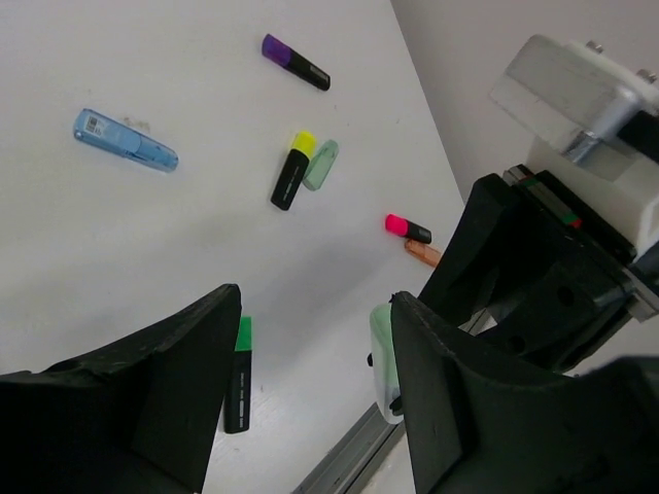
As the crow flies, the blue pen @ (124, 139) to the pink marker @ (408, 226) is 39.5 cm.
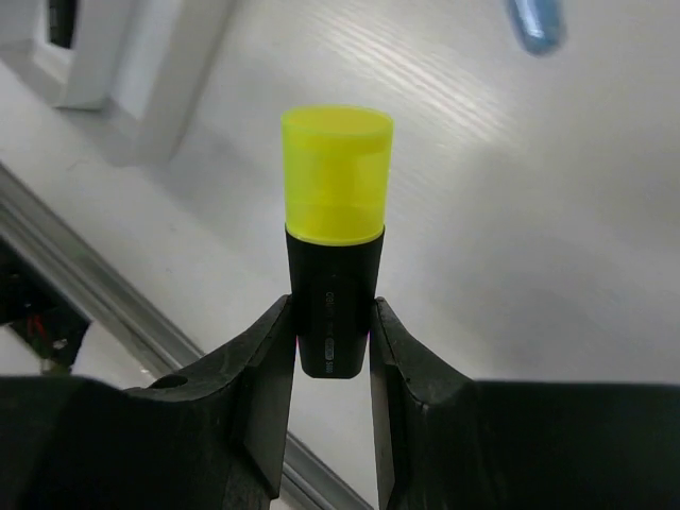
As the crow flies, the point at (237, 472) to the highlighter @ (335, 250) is 5.9 cm.
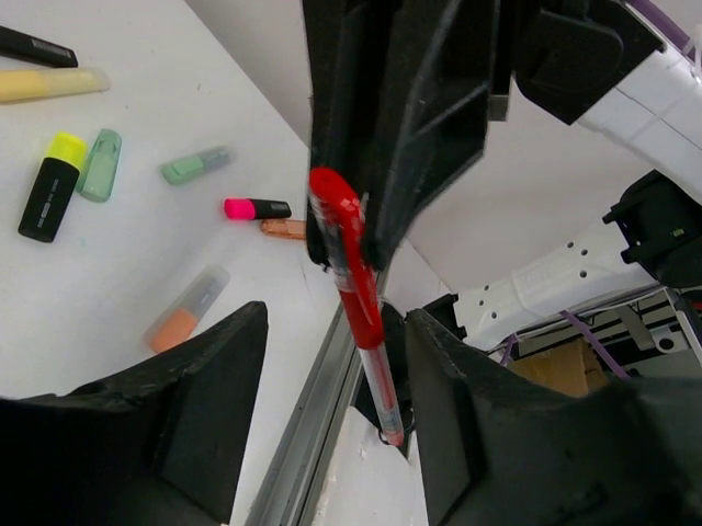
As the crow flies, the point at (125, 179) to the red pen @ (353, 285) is 38.5 cm.
